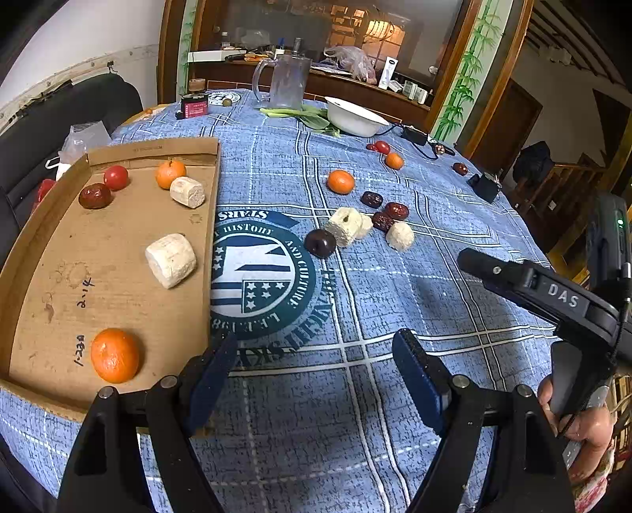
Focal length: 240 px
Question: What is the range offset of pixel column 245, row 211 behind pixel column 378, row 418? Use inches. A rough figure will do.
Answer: That's about 4 inches.

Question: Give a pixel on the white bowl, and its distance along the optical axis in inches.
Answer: column 356, row 118, 16 inches

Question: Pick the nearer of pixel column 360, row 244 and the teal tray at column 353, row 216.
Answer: This image doesn't seem to have a teal tray in it.

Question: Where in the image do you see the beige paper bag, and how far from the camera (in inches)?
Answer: I can't answer that: there isn't a beige paper bag in the photo.

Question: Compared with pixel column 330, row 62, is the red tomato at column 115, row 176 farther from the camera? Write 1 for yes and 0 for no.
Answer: 0

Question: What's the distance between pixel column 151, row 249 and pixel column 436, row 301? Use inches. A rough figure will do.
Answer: About 10 inches, straight-line.

